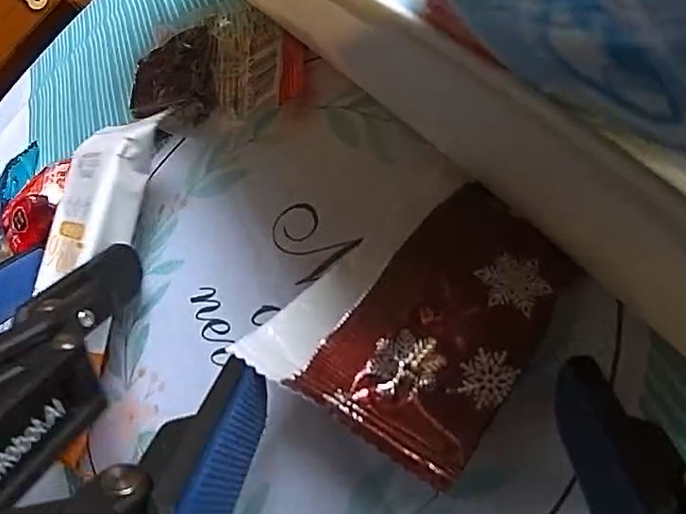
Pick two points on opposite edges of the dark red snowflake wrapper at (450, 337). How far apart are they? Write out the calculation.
Actual size ~ 3.7 cm
Edge pixels: (377, 279), (513, 388)
Size in the image = sqrt((513 - 377)**2 + (388 - 279)**2) = 174 px
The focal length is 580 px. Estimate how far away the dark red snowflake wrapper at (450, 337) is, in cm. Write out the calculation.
Distance = focal length * actual size / size in the image = 580 * 3.7 / 174 = 12.3 cm
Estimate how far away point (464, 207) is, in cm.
13.5
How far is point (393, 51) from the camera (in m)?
0.086
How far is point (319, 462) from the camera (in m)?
0.142
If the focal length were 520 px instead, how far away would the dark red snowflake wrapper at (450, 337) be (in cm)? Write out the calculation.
Distance = focal length * actual size / size in the image = 520 * 3.7 / 174 = 11.1 cm
